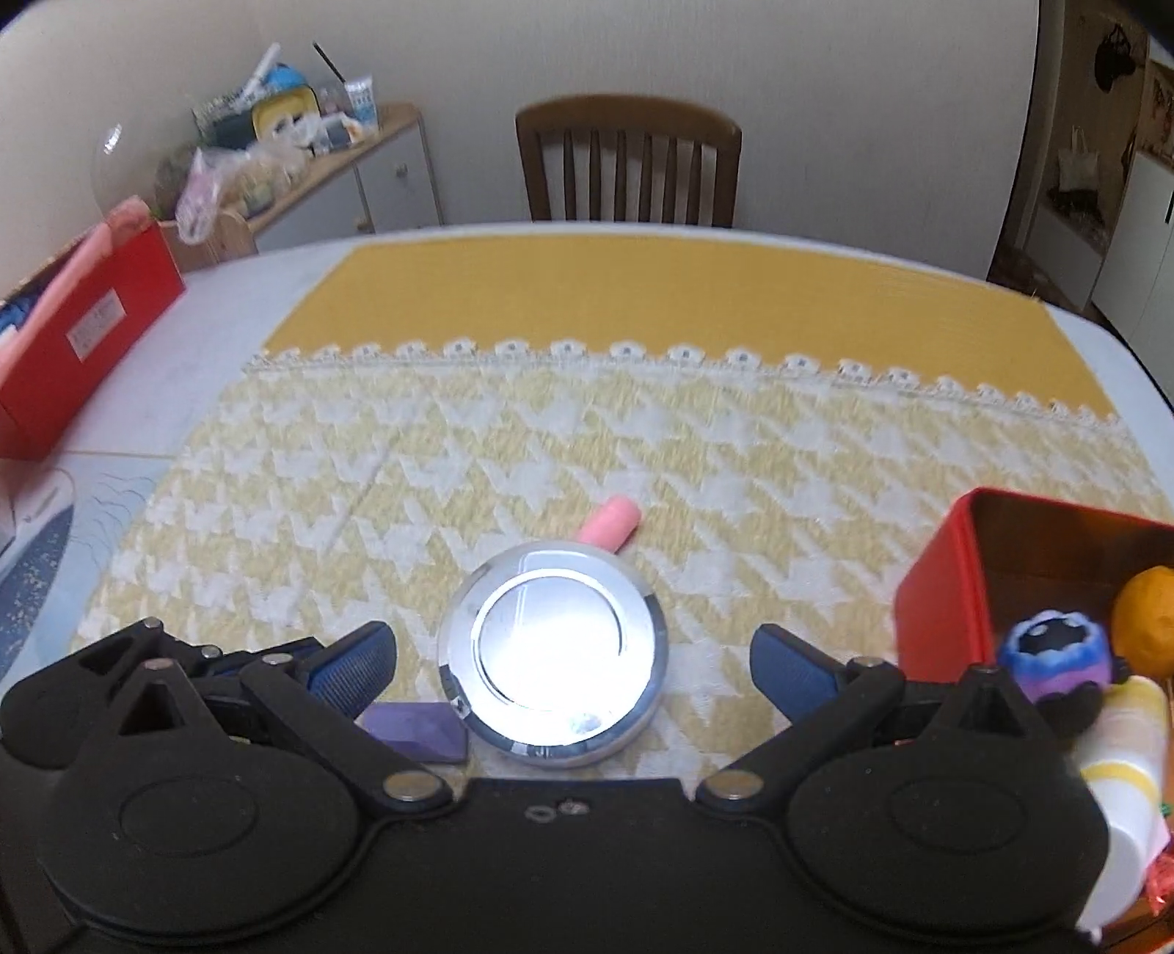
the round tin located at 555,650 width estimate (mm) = 76
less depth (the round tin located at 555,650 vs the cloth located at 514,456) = round tin
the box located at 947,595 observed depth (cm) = 16
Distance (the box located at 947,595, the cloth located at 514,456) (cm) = 20
